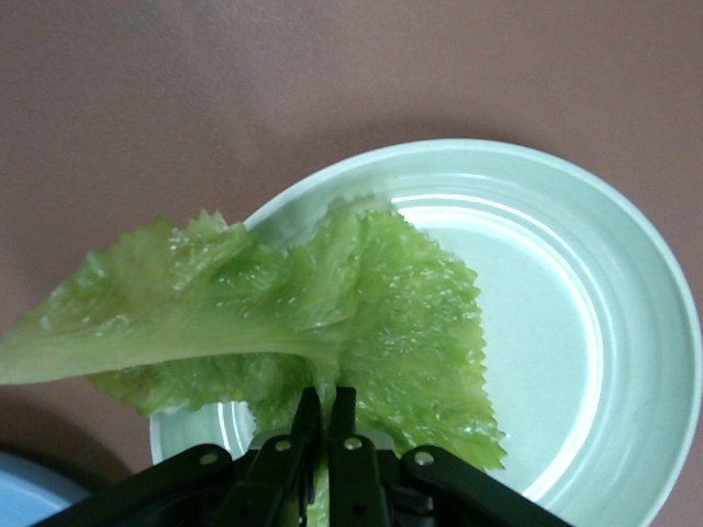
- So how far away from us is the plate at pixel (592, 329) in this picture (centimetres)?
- about 17 centimetres
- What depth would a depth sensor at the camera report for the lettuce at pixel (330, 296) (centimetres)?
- about 15 centimetres
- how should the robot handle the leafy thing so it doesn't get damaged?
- grip it lightly and move it slowly, since the leaf is soft and can tear or bruise easily.
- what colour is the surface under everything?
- brownish pink
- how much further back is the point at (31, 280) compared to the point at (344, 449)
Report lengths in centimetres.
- about 3 centimetres
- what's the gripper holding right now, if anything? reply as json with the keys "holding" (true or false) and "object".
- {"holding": true, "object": "lettuce leaf"}
